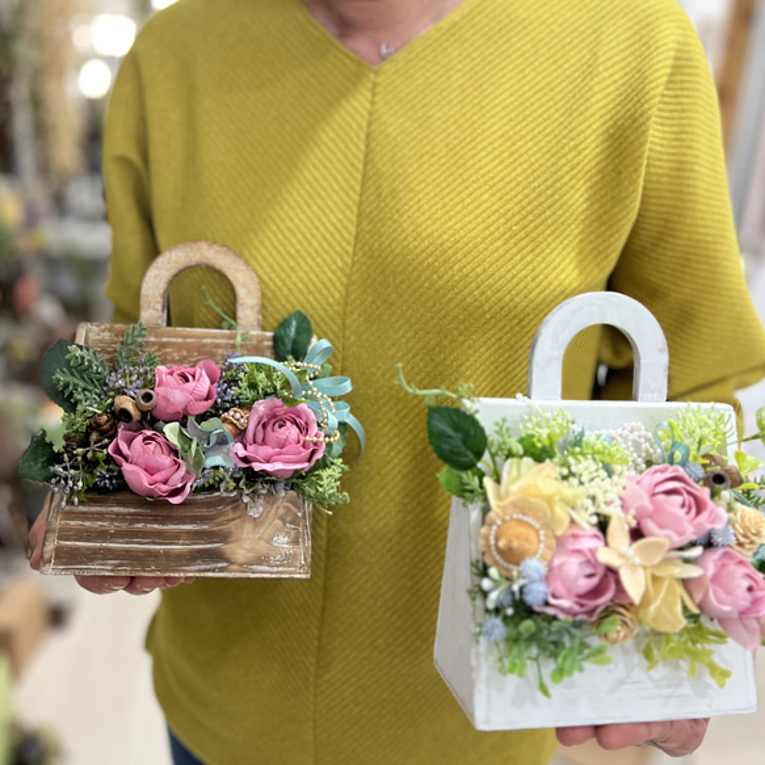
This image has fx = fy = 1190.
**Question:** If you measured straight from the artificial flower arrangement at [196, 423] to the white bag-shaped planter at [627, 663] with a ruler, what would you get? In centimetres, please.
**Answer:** 28.3 cm

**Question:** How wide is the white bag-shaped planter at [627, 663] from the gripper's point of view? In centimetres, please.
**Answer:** 17.7 cm

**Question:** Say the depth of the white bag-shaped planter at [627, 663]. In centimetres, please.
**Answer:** 64.8 cm

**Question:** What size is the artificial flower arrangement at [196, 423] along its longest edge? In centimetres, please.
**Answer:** 19.5 cm

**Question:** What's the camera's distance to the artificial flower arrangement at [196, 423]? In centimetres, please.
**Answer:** 70.7 cm

